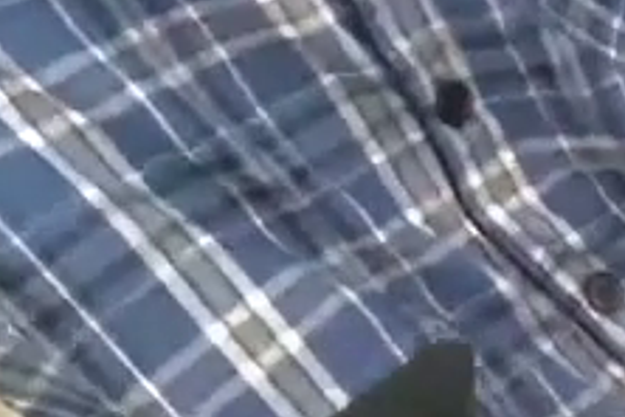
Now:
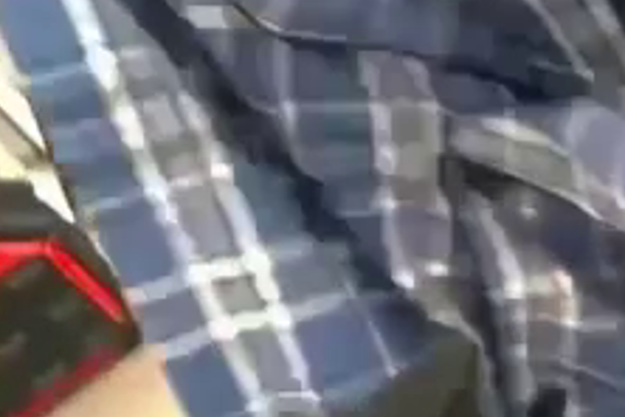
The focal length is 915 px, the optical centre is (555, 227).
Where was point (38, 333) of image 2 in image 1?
out of view
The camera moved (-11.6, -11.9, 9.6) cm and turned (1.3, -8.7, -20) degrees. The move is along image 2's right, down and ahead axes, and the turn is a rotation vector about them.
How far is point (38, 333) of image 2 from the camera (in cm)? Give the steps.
In image 1: out of view, so can't triangulate
Depth: about 156.1 cm
